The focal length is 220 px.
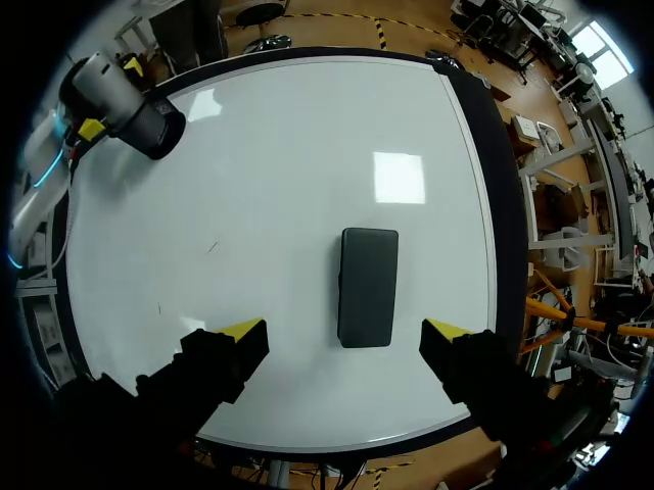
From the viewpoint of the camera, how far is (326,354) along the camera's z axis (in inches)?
8.47

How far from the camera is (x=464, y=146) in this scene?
0.778 feet

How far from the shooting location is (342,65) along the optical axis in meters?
0.23

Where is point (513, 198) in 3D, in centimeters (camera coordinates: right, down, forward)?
(26.2, -7.1, 24.0)

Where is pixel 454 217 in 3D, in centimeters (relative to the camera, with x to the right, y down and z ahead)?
(13.7, -3.3, 23.0)

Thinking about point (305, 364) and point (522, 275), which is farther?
point (522, 275)

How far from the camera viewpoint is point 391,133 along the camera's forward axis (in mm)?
230

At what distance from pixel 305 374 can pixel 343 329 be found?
9.4 centimetres

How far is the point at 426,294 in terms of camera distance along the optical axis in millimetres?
224

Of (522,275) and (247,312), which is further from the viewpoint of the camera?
(522,275)

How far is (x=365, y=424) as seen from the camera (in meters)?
0.21

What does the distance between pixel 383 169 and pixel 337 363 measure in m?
0.22

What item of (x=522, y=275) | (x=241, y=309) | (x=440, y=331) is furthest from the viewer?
(x=522, y=275)

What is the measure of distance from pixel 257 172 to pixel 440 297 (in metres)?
0.25

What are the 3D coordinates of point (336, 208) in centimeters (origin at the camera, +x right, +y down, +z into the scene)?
(-0.3, -3.9, 22.2)

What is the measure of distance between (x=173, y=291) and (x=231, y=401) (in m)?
0.22

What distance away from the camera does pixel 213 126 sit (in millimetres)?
217

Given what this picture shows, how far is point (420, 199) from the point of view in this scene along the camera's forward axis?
22.8cm

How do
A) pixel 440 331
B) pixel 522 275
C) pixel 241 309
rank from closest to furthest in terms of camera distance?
pixel 440 331 < pixel 241 309 < pixel 522 275

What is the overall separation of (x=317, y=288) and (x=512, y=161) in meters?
0.35

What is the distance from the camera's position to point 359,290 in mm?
175

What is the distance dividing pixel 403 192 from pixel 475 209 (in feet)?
0.34
